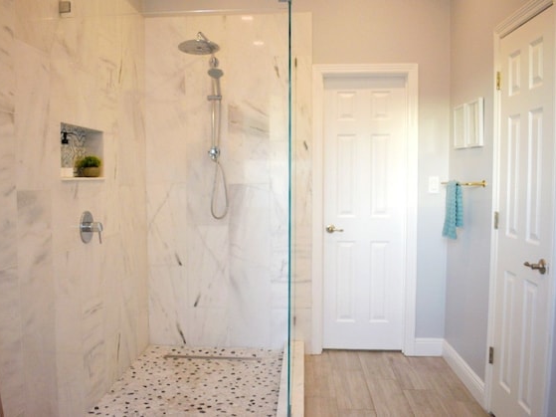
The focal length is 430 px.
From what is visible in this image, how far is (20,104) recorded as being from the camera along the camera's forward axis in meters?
1.69

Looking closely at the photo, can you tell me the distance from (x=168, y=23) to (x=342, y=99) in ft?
4.41

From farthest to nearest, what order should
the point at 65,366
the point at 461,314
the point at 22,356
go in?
the point at 461,314, the point at 65,366, the point at 22,356

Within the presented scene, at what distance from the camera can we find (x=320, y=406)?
2.57 m

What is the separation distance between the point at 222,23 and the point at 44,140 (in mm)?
1511

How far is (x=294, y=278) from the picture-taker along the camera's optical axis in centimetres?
315

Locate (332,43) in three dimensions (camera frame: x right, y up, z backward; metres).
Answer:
(0.39, 1.19, -3.14)

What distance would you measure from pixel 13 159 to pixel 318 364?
93.9 inches

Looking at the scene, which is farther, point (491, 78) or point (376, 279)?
point (376, 279)

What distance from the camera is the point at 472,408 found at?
2.55 m

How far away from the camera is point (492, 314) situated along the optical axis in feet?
8.14

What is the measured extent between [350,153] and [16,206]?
230cm

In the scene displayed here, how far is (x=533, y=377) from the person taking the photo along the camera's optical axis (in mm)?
2039

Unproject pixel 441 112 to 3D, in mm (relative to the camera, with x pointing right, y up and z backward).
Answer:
(1181, 692, -3166)

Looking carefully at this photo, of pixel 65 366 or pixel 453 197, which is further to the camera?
pixel 453 197

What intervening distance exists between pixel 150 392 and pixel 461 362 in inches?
78.7

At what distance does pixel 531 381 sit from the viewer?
6.74ft

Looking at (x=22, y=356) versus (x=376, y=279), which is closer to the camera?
(x=22, y=356)

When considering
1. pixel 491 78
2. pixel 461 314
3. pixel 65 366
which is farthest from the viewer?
pixel 461 314

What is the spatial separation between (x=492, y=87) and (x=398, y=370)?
6.34 feet

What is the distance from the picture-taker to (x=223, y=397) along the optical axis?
2.37 metres

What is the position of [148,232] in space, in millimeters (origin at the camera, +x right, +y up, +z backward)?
(-884, -163, -2929)

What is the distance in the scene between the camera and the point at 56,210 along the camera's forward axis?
194 cm
